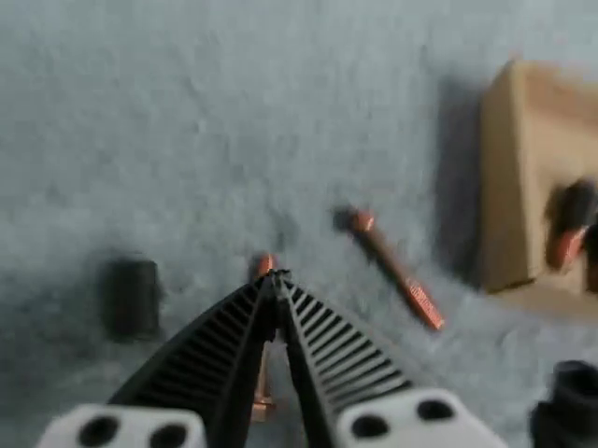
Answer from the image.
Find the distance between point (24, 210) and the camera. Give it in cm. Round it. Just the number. 20
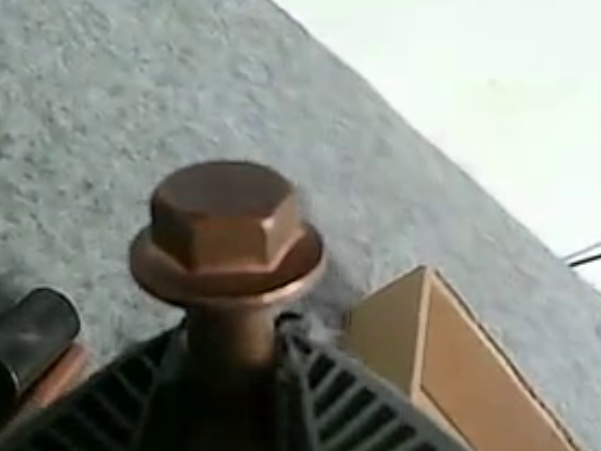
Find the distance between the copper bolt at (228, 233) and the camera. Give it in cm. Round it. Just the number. 10
